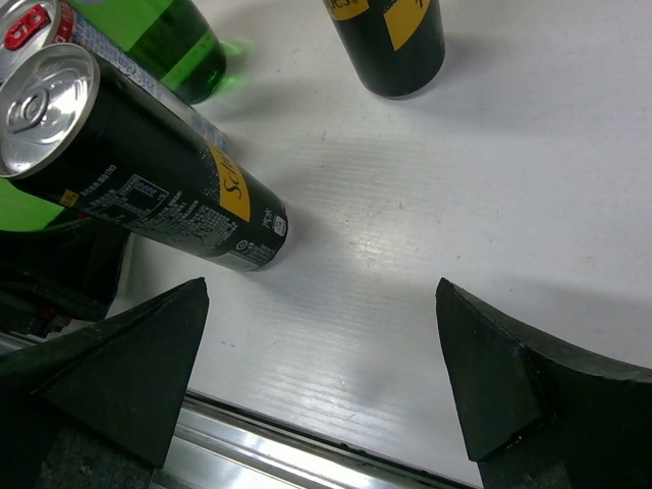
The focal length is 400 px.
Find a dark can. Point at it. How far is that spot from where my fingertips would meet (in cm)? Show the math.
Where the fingertips would meet: at (320, 292), depth ≈ 14.9 cm
Dark can: at (89, 145), depth ≈ 13.2 cm
Forward = object depth − fingertip depth = 13.2 − 14.9 = -1.7 cm
Right of the fingertips ≈ -7.7 cm
Down from the fingertips ≈ -5.1 cm
Total distance = √(forward² + right² + down²) = √((-1.7)² + (-7.7)² + (-5.1)²) = 9.4 cm
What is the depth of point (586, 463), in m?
0.06
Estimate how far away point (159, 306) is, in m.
0.11
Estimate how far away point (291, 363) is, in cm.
23.9
